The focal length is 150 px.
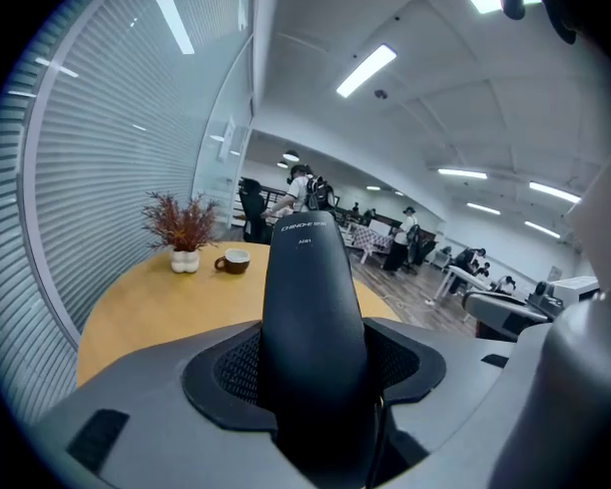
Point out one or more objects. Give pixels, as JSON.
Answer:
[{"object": "handset", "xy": [308, 312]}]

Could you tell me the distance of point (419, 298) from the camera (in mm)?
2329

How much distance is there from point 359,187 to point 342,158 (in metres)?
2.046

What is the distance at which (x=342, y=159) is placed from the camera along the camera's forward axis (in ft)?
10.510

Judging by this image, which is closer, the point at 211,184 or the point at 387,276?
the point at 211,184

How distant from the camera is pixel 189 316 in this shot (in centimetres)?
30.3

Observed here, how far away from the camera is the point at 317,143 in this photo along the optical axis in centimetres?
294.4

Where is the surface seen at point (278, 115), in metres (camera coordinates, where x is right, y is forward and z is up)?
(-0.562, 2.534, 2.622)

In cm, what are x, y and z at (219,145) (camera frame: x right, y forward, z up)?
(-87.4, 127.3, 99.8)

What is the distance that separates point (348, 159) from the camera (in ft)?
10.621

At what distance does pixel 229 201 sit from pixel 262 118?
1.808 m

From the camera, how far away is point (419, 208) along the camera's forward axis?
459.8cm

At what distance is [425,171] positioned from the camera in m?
3.918

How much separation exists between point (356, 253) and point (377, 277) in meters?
1.186

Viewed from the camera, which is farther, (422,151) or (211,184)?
(422,151)

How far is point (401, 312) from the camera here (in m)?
1.815

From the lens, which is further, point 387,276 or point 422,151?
point 422,151

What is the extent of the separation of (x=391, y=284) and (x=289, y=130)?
3.690 m
